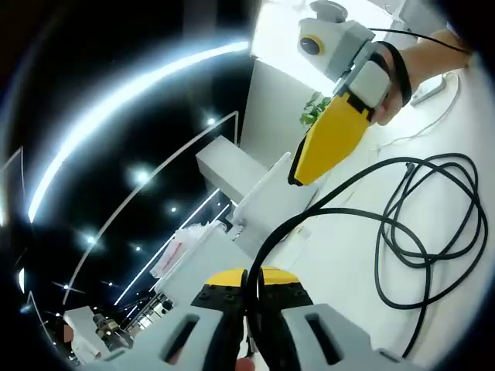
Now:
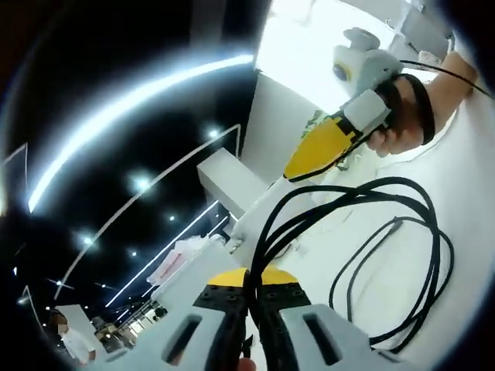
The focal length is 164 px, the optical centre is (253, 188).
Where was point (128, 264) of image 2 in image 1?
[133, 260]
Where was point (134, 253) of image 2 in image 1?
[138, 248]
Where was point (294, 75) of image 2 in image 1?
[290, 60]
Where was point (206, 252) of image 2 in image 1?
[207, 240]
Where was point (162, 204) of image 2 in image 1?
[163, 196]
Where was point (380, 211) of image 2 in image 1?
[387, 189]
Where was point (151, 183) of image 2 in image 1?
[151, 175]
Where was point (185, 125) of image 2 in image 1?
[182, 115]
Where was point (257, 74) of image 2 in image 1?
[253, 60]
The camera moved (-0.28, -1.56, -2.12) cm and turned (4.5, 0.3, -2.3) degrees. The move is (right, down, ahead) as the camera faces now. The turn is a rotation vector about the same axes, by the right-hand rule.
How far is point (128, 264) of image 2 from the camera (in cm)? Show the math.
In image 1: (133, 260)
Lens distortion: too large to triangulate
Depth by eye ≈ 326.2 cm
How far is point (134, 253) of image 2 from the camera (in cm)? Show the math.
In image 1: (138, 248)
Lens distortion: too large to triangulate
Depth by eye ≈ 330.5 cm
